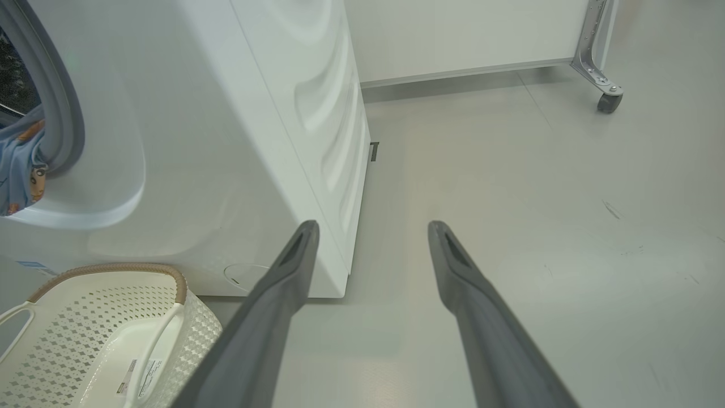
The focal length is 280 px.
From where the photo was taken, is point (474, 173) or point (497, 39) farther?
point (497, 39)

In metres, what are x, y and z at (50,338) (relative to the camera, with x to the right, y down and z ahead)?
(-0.504, 0.184, 0.428)

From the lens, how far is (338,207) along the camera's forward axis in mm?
451

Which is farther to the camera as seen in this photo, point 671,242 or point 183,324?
point 671,242

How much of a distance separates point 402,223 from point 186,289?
0.398m

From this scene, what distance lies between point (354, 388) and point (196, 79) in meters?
0.403

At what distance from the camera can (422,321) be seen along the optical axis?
0.439 m

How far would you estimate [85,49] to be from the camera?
0.659 feet

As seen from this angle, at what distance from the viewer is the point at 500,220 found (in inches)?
21.33

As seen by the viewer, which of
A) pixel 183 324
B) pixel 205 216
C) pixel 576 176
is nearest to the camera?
pixel 205 216

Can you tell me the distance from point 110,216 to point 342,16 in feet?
1.657

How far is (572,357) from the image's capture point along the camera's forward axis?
361mm

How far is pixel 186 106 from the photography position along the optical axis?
0.208m

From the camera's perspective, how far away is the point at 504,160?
26.10 inches

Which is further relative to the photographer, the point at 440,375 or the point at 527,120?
the point at 527,120

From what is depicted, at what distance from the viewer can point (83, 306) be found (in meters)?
0.468

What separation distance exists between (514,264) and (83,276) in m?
0.715

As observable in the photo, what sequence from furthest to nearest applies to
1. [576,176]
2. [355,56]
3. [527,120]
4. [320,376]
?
[355,56]
[527,120]
[576,176]
[320,376]

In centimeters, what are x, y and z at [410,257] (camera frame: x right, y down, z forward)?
(9.4, 6.0, 52.6)

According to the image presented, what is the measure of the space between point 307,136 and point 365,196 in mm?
349

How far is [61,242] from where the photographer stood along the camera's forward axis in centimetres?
39.5

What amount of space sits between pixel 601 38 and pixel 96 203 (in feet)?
4.001

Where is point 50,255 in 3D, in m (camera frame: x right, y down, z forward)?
(-0.514, 0.050, 0.440)
